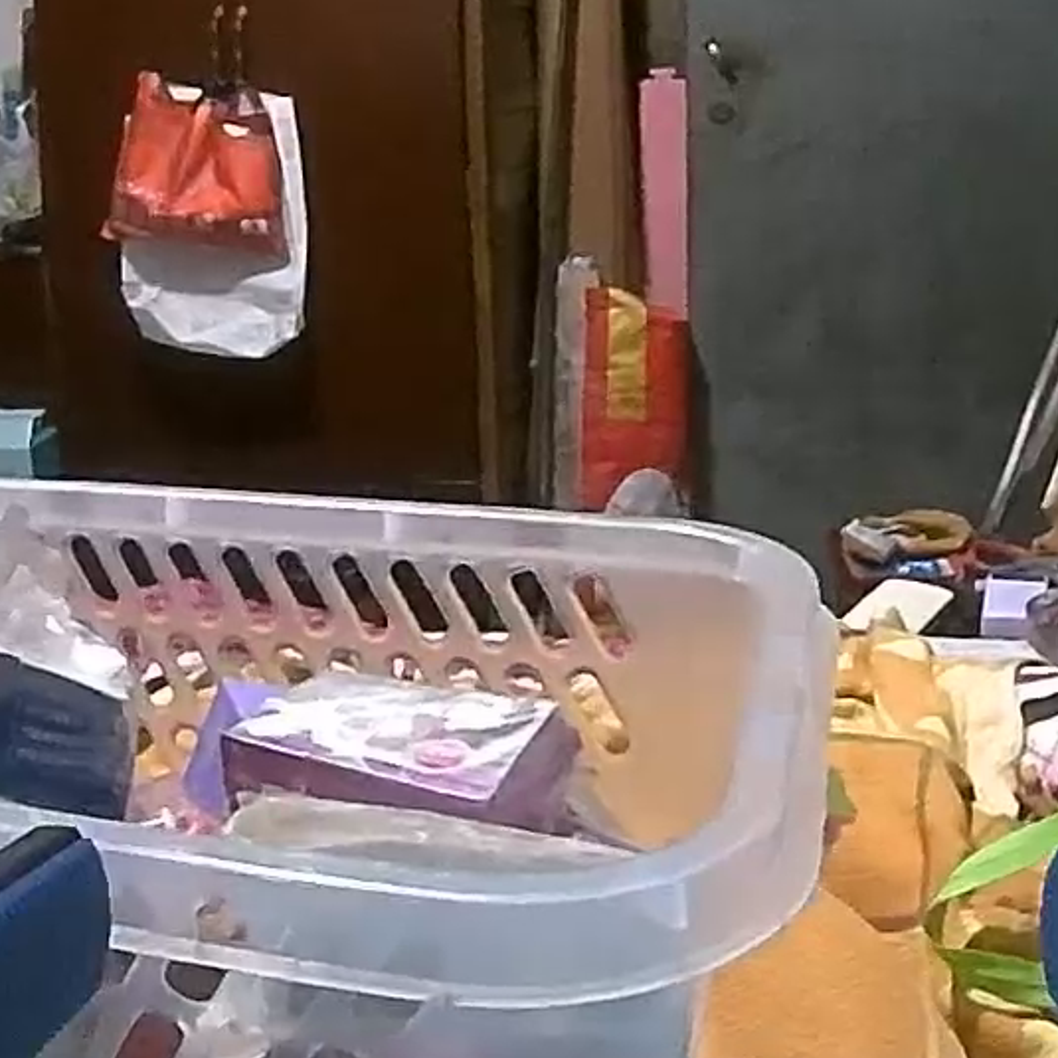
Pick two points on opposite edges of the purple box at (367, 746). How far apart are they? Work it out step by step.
Physical size ≈ 7.2 cm
Edges: (225, 732), (573, 767)
Size in pixels = √((573 - 225)² + (767 - 732)²) = 350 px
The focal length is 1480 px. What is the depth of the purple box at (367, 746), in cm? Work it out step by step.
Distance from the camera = focal length × physical size / size in pixels = 1480 × 7.2 / 350 = 30.4 cm
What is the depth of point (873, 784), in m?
0.924
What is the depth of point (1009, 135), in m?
2.503
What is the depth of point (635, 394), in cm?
255.9
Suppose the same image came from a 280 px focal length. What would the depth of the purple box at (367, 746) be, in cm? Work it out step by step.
Distance from the camera = focal length × physical size / size in pixels = 280 × 7.2 / 350 = 5.8 cm
